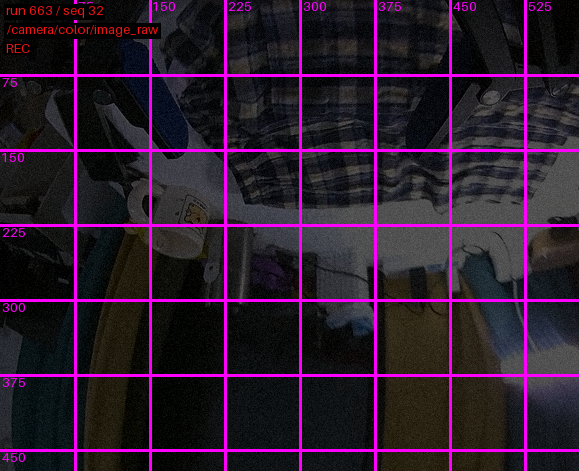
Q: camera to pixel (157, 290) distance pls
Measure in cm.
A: 70.3 centimetres
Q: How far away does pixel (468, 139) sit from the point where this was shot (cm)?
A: 27.0 centimetres
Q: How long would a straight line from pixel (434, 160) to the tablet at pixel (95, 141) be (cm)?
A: 43.9 centimetres
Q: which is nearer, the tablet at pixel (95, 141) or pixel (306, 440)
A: the tablet at pixel (95, 141)
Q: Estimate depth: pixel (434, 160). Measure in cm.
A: 29.7 centimetres
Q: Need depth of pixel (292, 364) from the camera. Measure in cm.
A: 60.8 centimetres
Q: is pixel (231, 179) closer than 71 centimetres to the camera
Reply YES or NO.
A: YES
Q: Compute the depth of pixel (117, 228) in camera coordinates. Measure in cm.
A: 74.7 centimetres
